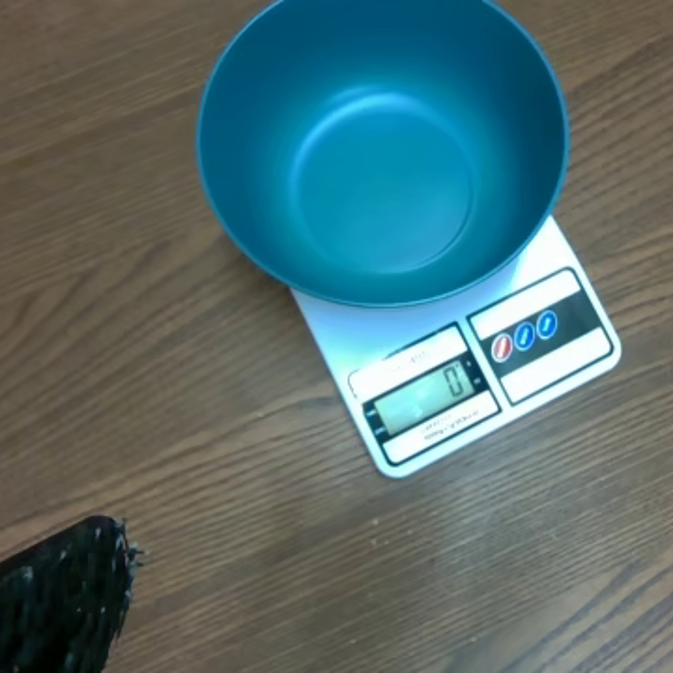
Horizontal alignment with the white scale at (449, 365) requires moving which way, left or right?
right
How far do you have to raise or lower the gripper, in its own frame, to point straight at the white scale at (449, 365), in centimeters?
down: 8.8
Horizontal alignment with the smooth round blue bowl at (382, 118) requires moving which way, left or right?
left
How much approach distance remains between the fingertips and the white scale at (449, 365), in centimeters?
22.2
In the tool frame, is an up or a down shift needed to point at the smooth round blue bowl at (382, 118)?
up
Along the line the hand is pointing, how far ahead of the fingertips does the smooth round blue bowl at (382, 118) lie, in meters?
0.294
